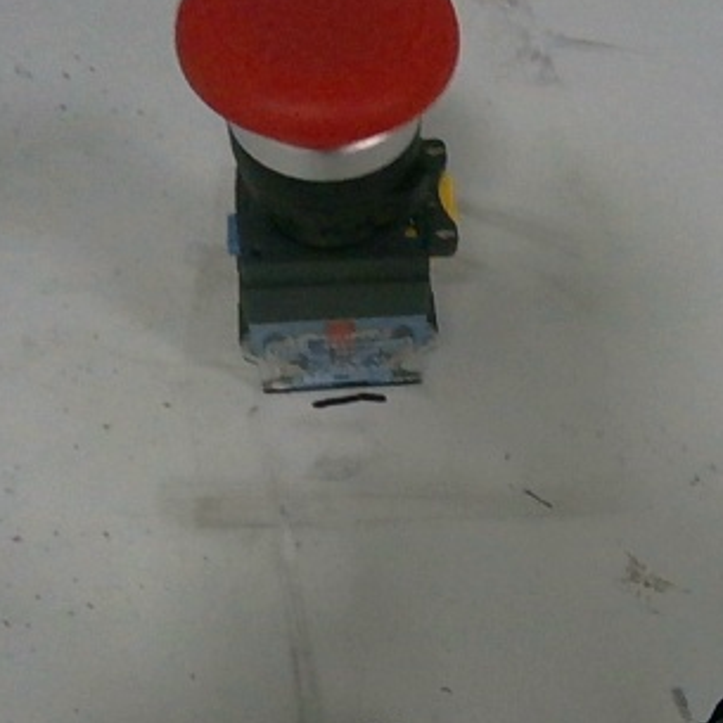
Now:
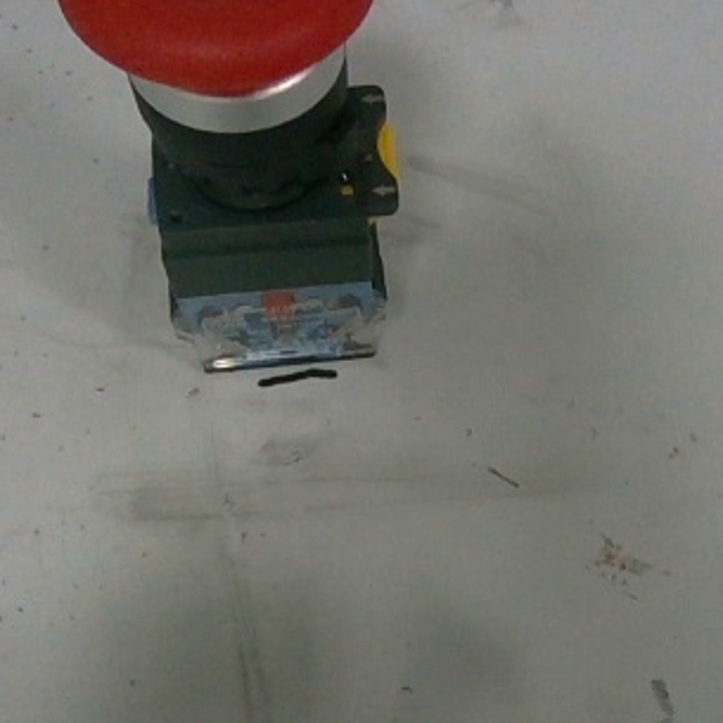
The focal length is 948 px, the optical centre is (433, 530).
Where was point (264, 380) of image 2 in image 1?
[318, 401]
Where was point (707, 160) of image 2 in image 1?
out of view
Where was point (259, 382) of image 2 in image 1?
[314, 403]
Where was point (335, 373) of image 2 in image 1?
[384, 397]
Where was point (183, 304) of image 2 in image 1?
[253, 330]
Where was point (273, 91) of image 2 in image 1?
[361, 146]
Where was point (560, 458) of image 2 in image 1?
[590, 482]
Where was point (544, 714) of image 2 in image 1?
[572, 717]
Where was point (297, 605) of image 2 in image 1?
[346, 610]
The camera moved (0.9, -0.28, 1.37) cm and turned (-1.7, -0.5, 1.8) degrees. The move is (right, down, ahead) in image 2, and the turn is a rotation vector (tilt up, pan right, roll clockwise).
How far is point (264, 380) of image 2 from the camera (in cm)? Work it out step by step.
Match in image 1: (318, 401)
Lens distortion: small
Corrected for the turn = (318, 401) rotated by (1.7, 0.5, -1.8) degrees = (321, 376)
Disparity in x = 321 - 264 = 57 px
Pixels from centre = 321 - 433 = -112 px
Depth = (focal length * move right - pixels from centre * move ahead) / disparity = (948 * 0.9 - (-112) * 1.37) / 57 = (853.2 - (-153.44)) / 57 = 1006.64 / 57 = 17.7 cm
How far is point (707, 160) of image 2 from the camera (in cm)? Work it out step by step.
Match in image 1: out of view, so can't triangulate
Estimated depth: about 19.6 cm
